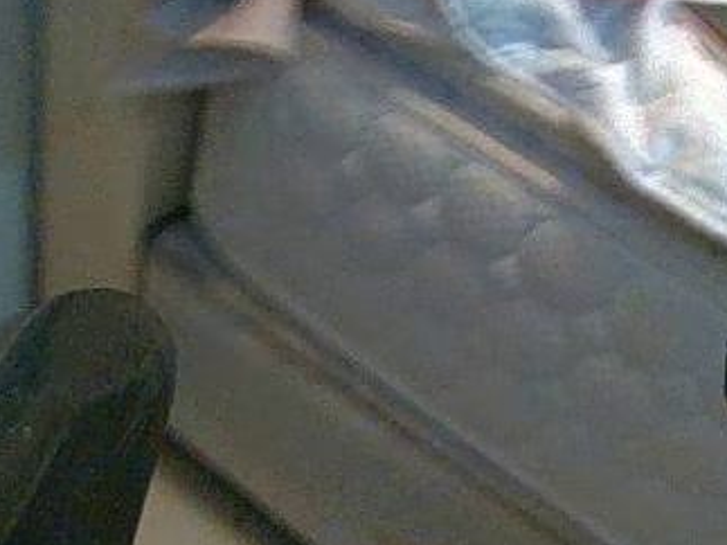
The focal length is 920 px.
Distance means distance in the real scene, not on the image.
[INFO] spatial distance the spot at pixel (x=404, y=161) to the spot at pixel (x=725, y=302): 0.236 m
[INFO] spatial distance the spot at pixel (x=424, y=172) to the spot at pixel (x=586, y=100): 0.121 m
[INFO] spatial distance the spot at pixel (x=122, y=361) to the spot at pixel (x=318, y=420): 0.737 m
